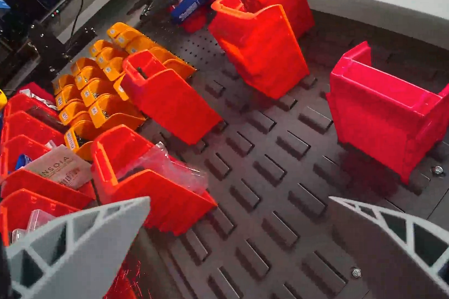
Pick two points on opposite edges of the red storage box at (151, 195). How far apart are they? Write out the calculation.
Actual span: about 17.5 cm
Edge pixels: (93, 142), (188, 228)
Span in the image = sqrt((188 - 93)^2 + (228 - 142)^2) = 128 px
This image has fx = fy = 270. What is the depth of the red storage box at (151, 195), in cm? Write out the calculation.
Depth = focal length * actual span / span in the image = 270 * 17.5 / 128 = 36.9 cm
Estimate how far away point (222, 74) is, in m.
0.55
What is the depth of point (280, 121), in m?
0.42
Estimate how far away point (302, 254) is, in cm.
30.9
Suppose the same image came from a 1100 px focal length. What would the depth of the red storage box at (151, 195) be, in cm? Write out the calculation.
Depth = focal length * actual span / span in the image = 1100 * 17.5 / 128 = 150.4 cm
